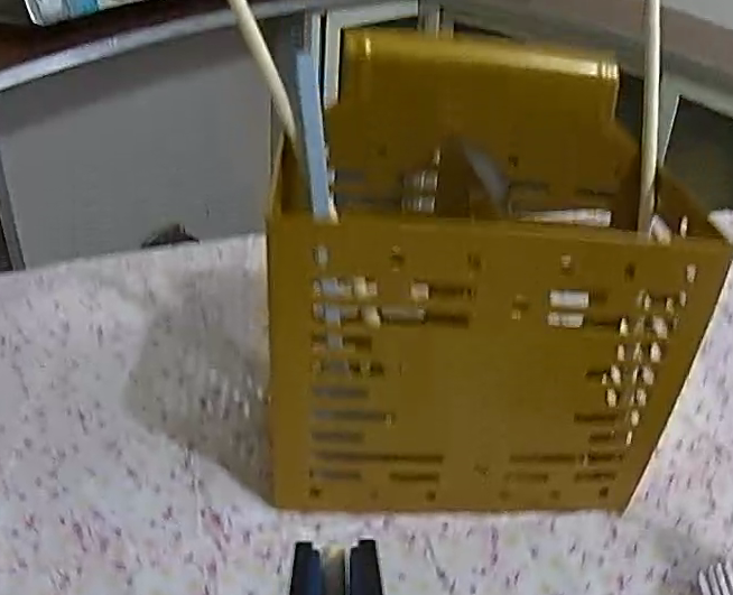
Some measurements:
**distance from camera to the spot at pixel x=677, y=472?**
29.4 cm.

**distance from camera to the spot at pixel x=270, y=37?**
117.0 cm.

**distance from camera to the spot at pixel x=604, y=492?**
27.0 cm.

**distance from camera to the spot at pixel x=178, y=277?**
38.7 cm.

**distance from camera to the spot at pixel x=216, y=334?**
34.8 cm.

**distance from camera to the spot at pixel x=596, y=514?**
27.3 cm.

